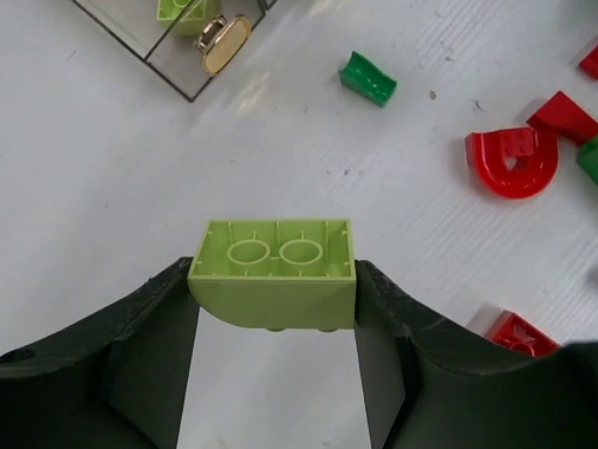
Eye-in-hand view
How far are point x=361, y=423 and point x=103, y=431 from each other in centimeters? Tell me briefly.
=> Measured in 3D, the distance from point x=361, y=423 to point x=103, y=431 is 22.2 centimeters.
Say which is nearer to the lens: point x=532, y=154 or point x=1, y=323. Tell me briefly.
=> For point x=532, y=154 versus point x=1, y=323, closer to the camera is point x=532, y=154.
State how much farther from the camera point x=361, y=423 is than point x=65, y=363. Answer in centimeters. Tell me briefly.
=> The camera's distance to point x=361, y=423 is greater than its distance to point x=65, y=363 by 20.2 centimeters.
Find the distance between point x=592, y=124 and the camera. Answer in centimeters. Tell me briefly.
=> The distance from the camera to point x=592, y=124 is 25.3 centimeters.
Checking: how far is point x=103, y=431 from my camera right now in centimeters? Tell me briefly.
=> The distance from the camera to point x=103, y=431 is 7.5 centimeters.
I want to know how far point x=540, y=398 is from the camera. Answer in centimeters. Tell me briefly.
=> The camera is separated from point x=540, y=398 by 4.3 centimeters.
Using depth, how far is point x=1, y=323 from point x=540, y=398 in centimeters? Tell me briefly.
=> In the real scene, point x=1, y=323 and point x=540, y=398 are separated by 35.9 centimeters, point to point.
